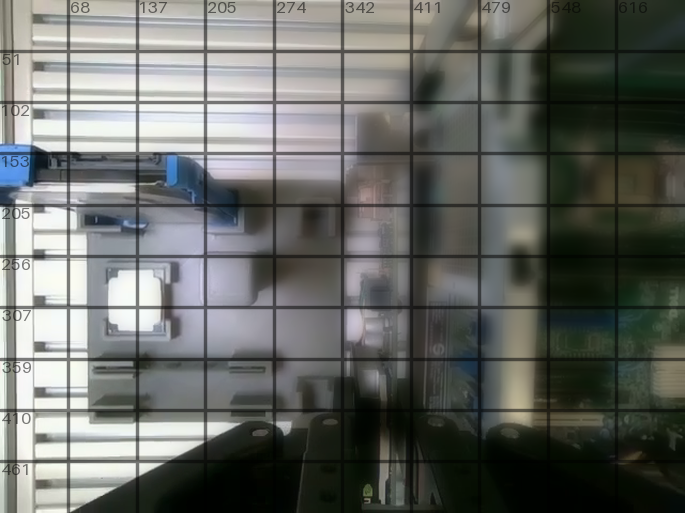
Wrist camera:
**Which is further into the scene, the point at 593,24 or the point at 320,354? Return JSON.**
{"value": "point at 320,354"}

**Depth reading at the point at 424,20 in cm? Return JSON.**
{"value_cm": 36.4}

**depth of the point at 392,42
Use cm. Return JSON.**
{"value_cm": 36.5}

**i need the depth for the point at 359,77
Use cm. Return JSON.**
{"value_cm": 36.6}

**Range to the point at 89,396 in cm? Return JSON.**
{"value_cm": 35.5}

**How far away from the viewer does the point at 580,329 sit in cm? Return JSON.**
{"value_cm": 35.5}

